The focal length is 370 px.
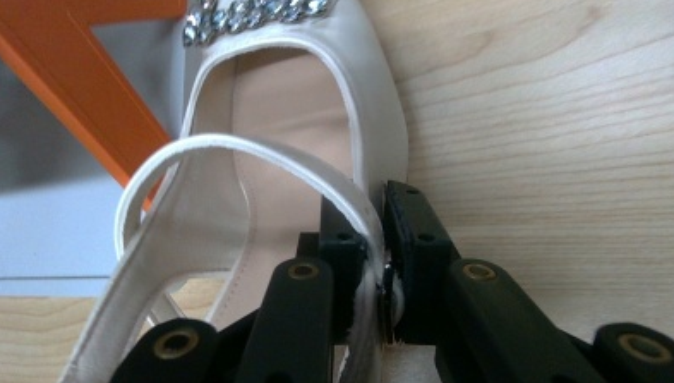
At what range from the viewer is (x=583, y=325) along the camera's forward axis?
0.12 meters

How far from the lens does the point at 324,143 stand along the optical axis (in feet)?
0.52

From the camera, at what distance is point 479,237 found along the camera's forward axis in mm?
132

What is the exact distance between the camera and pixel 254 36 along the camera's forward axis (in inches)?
6.37

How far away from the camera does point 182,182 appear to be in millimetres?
128

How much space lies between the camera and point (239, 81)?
0.18 metres

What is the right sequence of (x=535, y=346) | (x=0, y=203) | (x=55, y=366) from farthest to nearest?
(x=0, y=203), (x=55, y=366), (x=535, y=346)

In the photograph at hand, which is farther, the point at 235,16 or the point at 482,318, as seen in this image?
the point at 235,16

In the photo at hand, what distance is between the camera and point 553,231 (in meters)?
0.12

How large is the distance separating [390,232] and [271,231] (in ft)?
0.26

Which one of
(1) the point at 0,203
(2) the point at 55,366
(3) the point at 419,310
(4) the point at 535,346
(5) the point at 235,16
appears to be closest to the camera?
(4) the point at 535,346

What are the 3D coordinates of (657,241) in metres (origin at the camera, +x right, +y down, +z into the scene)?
(0.097, 0.015, 0.113)

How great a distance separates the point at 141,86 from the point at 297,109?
9.6cm

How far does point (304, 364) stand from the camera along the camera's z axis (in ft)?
0.17

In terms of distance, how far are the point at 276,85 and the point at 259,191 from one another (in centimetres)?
5.0

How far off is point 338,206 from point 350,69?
0.06 m

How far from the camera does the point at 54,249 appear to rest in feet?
0.69

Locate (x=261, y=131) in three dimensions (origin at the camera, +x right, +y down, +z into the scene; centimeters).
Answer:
(-3.5, -2.8, 17.2)

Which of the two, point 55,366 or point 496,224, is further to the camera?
point 55,366

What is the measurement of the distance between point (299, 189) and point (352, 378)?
8.8cm

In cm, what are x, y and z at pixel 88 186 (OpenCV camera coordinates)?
(-13.9, -0.3, 20.5)

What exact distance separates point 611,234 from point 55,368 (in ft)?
0.88

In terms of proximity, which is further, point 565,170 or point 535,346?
point 565,170
